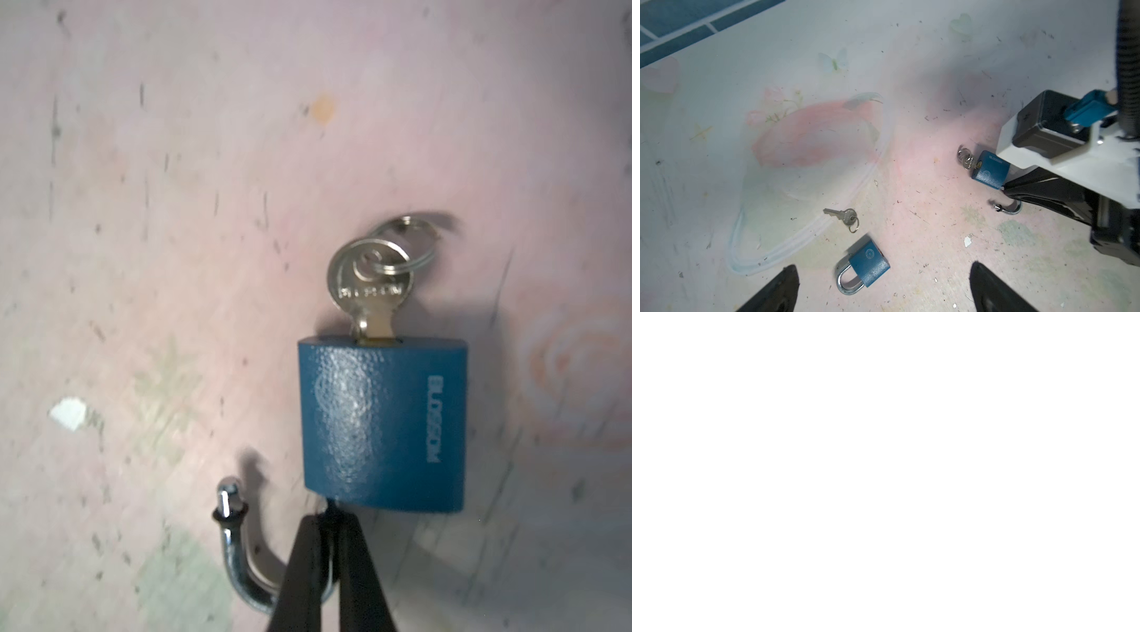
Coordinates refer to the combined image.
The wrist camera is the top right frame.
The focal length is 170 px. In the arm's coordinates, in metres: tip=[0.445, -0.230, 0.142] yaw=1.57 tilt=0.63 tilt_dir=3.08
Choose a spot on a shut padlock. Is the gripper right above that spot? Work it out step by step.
Shut padlock: at (865, 266)
Where the gripper would land: (876, 230)
Gap right in the image: about -0.013 m
Gap up in the image: about -0.035 m
Image right, in the arm's axes = (cos(yaw), sin(yaw)) = (cos(1.57), sin(1.57)) = (0.001, 1.000)
Image up, in the arm's axes = (-sin(yaw), cos(yaw)) = (-1.000, 0.001)
Move = gap right * image right + gap up * image up = -0.013 * (0.001, 1.000) + (-0.035) * (-1.000, 0.001) = (0.035, -0.013) m
New position = tip + move = (0.445, -0.230) + (0.035, -0.013) = (0.480, -0.243) m
Distance to move = sqrt(0.035^2 + (-0.013)^2) = 0.037 m
Lined up (within 0.02 m)? 0.037 >= 0.02, so no
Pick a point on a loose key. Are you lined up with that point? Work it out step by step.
Loose key: at (842, 216)
Where the gripper would land: (876, 230)
Gap right in the image: about -0.043 m
Gap up in the image: about 0.016 m
Image right, in the arm's axes = (cos(yaw), sin(yaw)) = (cos(1.57), sin(1.57)) = (0.001, 1.000)
Image up, in the arm's axes = (-sin(yaw), cos(yaw)) = (-1.000, 0.001)
Move = gap right * image right + gap up * image up = -0.043 * (0.001, 1.000) + 0.016 * (-1.000, 0.001) = (-0.016, -0.043) m
New position = tip + move = (0.445, -0.230) + (-0.016, -0.043) = (0.429, -0.273) m
Distance to move = sqrt((-0.016)^2 + (-0.043)^2) = 0.046 m
Lined up (within 0.02 m)? 0.046 >= 0.02, so no
